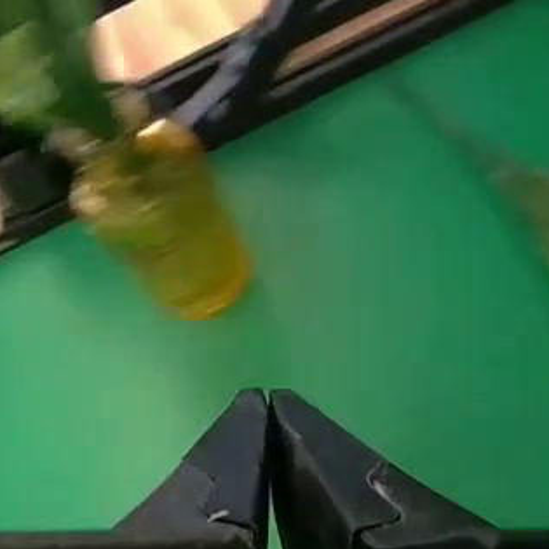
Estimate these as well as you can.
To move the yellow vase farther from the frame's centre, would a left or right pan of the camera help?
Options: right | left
right
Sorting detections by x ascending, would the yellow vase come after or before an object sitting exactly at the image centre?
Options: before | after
before
